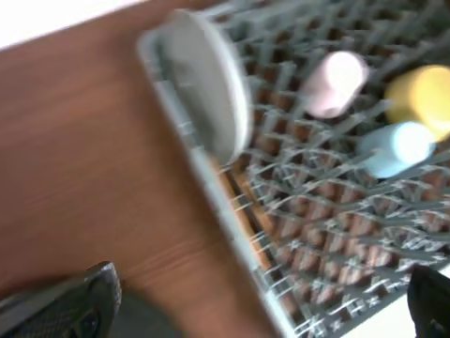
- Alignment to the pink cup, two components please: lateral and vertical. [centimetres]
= right by 9 / up by 1
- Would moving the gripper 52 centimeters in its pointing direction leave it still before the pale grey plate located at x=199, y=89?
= No.
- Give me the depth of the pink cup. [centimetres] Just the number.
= 40
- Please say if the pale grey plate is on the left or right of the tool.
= left
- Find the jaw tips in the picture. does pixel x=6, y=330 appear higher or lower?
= Lower.
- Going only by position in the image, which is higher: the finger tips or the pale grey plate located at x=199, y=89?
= The pale grey plate located at x=199, y=89.
